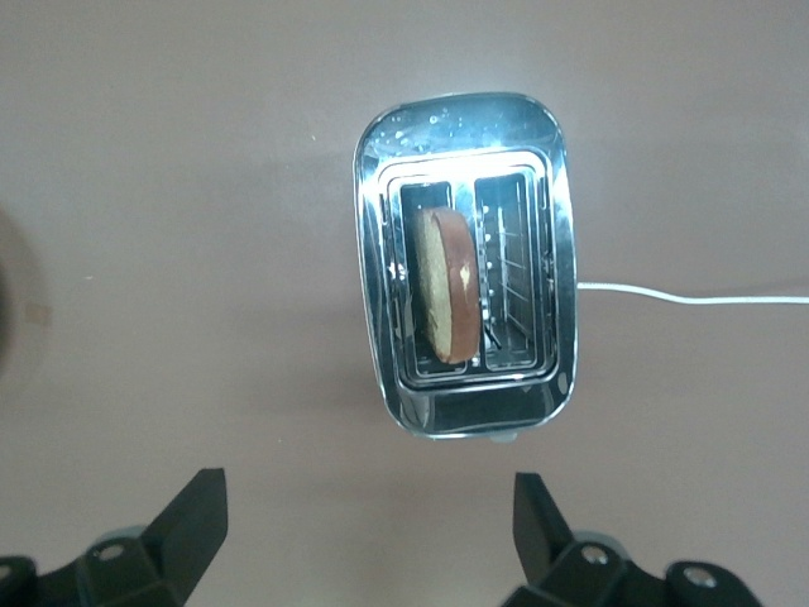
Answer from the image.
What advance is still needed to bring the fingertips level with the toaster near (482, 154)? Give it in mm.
191 mm forward.

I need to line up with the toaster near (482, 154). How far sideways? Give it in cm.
Roughly 6 cm right for the toaster near (482, 154).

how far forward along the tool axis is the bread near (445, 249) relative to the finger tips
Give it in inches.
About 6 in, forward only.

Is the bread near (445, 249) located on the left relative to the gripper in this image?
No.

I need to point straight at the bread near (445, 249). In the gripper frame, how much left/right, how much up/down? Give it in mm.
Move the gripper 35 mm right and 77 mm up.

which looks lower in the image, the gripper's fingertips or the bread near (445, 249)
In the image, the gripper's fingertips appear lower than the bread near (445, 249).

